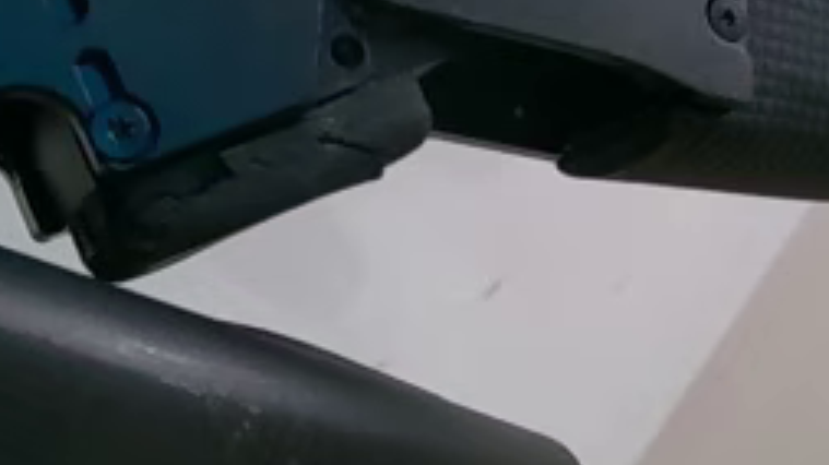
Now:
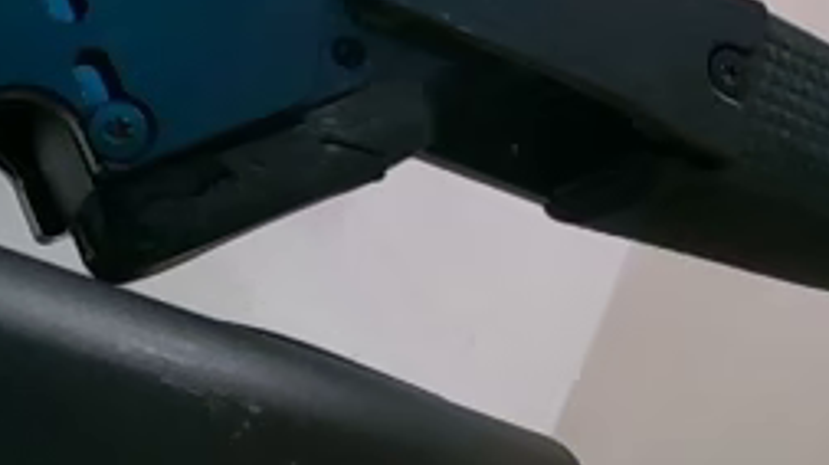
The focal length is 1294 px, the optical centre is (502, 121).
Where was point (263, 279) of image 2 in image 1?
[423, 187]
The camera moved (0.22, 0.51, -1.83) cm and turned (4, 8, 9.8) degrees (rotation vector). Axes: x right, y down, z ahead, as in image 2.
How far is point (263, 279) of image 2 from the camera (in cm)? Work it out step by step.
In image 1: (423, 187)
Lens distortion: small
With the camera's turn undone = (423, 187) rotated by (-4, -8, -9.8) degrees = (259, 308)
Parallax in y = 308 - 279 = 29 px
Pixels from centre = 308 - 121 = 187 px
Depth = (focal length · move down - pixels from centre · move ahead) / parallax = (1294 · 0.51 - 187 · (-1.83)) / 29 = (659.94 - (-342.21)) / 29 = 1002.15 / 29 = 34.6 cm
